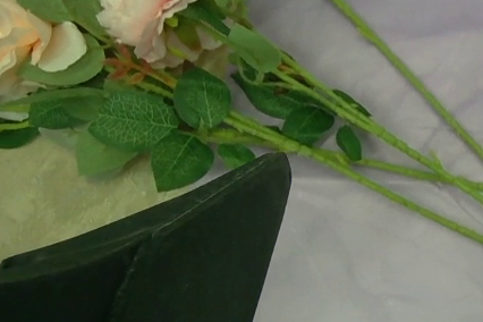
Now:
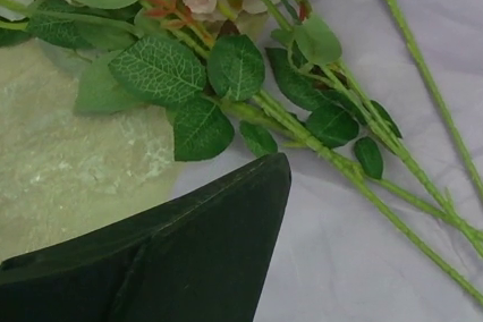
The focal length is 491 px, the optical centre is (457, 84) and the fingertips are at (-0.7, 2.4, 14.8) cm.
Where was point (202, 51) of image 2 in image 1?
[169, 94]
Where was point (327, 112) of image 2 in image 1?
[300, 114]
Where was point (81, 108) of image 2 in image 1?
[85, 174]
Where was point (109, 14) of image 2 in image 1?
[78, 86]
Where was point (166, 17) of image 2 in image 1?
[127, 74]
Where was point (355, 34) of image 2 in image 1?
[312, 36]
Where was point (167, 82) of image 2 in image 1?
[142, 129]
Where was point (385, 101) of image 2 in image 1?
[354, 88]
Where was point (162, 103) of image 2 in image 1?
[145, 149]
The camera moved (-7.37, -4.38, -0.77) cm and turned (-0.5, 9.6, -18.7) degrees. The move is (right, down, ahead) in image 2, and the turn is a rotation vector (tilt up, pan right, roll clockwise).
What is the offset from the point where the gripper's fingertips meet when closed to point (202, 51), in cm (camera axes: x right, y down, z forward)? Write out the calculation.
Same point in image 1: (169, 94)
Lens distortion: small
Without the rotation = (169, 94) rotated by (0.5, -9.6, 18.7) degrees = (61, -28)
Disparity in x = 61 - 202 = -141 px
Pixels from centre = 61 - 457 = -396 px
Depth = (focal length * move right - pixels from centre * move ahead) / disparity = (491 * (-7.37) - (-396) * (-0.77)) / (-141) = (-3618.67 - 304.92) / (-141) = -3923.59 / (-141) = 27.8 cm
Right of the camera: about -14.6 cm
Down from the camera: about -1.9 cm
Offset = (right, down, depth) - fingertips = (-14.6, -1.9, 27.8) - (-0.7, 2.4, 14.8) = (-13.9, -4.3, 13.0) cm
Between the fingers? no
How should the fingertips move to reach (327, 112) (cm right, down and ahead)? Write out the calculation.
Same point in image 1: (300, 114)
Lens distortion: small
Without the rotation = (300, 114) rotated by (0.5, -9.6, 18.7) degrees = (204, 42)
Disparity in x = 204 - 327 = -123 px
Pixels from centre = 204 - 457 = -253 px
Depth = (focal length * move right - pixels from centre * move ahead) / disparity = (491 * (-7.37) - (-253) * (-0.77)) / (-123) = (-3618.67 - 194.81) / (-123) = -3813.48 / (-123) = 31.0 cm
Right of the camera = (x - centre x) * depth / focal length = (327 - 457) * 31.0 / 491 = -8.2 cm
Down from the camera = (y - centre y) * depth / focal length = (112 - 84) * 31.0 / 491 = 1.8 cm
Offset = (right, down, depth) - fingertips = (-8.2, 1.8, 31.0) - (-0.7, 2.4, 14.8) = (-7.5, -0.6, 16.2) cm
Between the fingers? no
